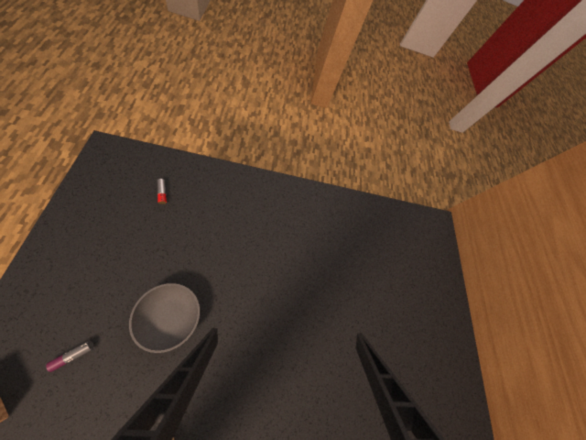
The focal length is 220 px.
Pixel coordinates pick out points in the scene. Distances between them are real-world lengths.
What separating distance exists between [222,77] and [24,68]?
1.014m

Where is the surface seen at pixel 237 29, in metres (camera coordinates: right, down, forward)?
(-0.417, -1.430, 1.686)

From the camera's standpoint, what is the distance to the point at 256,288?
0.425 meters

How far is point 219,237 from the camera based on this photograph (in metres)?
0.445

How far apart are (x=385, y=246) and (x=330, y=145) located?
3.548 feet

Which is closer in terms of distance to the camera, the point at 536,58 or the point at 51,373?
the point at 51,373

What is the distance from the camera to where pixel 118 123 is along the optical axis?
3.896 ft

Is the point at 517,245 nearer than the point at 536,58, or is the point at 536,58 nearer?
the point at 517,245

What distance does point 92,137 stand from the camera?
1.527 ft

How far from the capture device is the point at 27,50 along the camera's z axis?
1.231 metres

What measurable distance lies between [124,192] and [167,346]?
299 millimetres

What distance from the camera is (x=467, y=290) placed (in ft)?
1.707

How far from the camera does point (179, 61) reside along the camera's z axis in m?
1.442

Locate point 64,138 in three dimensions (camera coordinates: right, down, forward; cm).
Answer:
(-111.6, -39.6, 109.4)

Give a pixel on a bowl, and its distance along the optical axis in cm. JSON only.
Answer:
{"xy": [164, 318], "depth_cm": 37.2}

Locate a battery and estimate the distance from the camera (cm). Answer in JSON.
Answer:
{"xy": [70, 356], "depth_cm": 32.2}

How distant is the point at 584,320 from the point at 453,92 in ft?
7.705

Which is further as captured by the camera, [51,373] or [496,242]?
[496,242]

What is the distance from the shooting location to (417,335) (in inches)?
18.05
